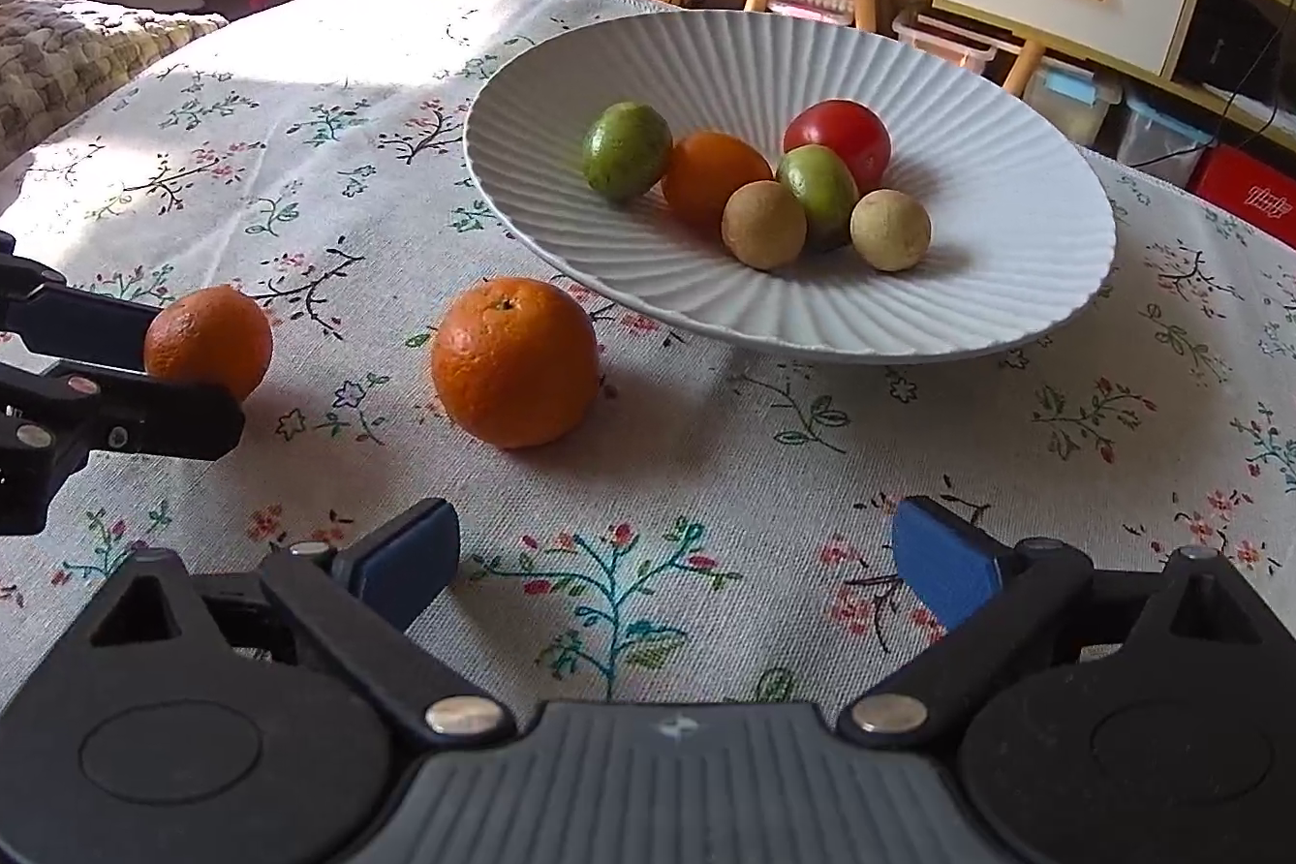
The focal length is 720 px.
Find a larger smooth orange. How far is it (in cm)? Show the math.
Pixel: (516, 358)
Endpoints: (509, 278), (519, 448)
Size in the image = √((519 - 509)² + (448 - 278)²) = 170 px
True size ≈ 4.0 cm
Distance = focal length × true size / size in the image = 720 × 4.0 / 170 = 16.9 cm
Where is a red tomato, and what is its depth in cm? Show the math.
Pixel: (845, 127)
Endpoints: (799, 114), (888, 164)
Size in the image = √((888 - 799)² + (164 - 114)²) = 102 px
True size ≈ 3.6 cm
Distance = focal length × true size / size in the image = 720 × 3.6 / 102 = 25.4 cm
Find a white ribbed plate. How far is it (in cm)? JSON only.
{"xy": [1017, 205], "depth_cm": 22.4}
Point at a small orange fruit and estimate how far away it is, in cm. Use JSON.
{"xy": [215, 332], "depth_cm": 15.0}
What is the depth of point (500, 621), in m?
0.14
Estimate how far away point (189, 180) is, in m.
0.25
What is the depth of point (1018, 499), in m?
0.17
